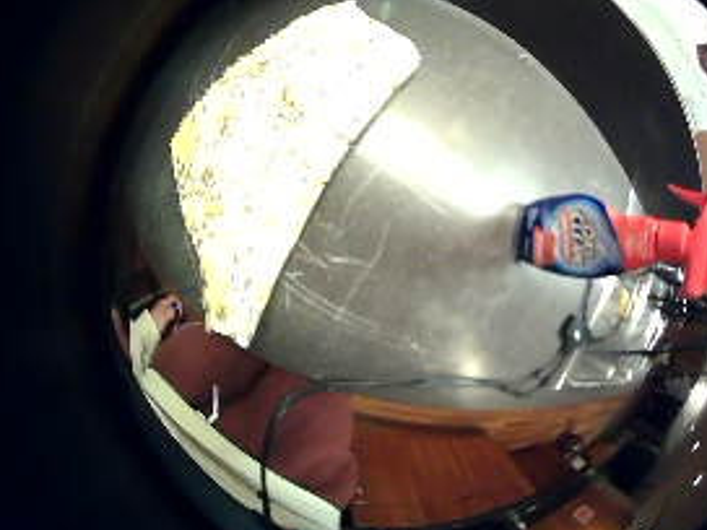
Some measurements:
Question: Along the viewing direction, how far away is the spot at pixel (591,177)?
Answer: 17.7 cm

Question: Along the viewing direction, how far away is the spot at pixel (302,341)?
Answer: 27.0 cm

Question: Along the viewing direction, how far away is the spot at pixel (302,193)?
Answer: 22.4 cm

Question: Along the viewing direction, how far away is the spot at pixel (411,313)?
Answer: 24.8 cm

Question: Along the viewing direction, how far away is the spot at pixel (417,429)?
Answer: 129.1 cm

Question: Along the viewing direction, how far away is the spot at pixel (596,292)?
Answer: 21.9 cm

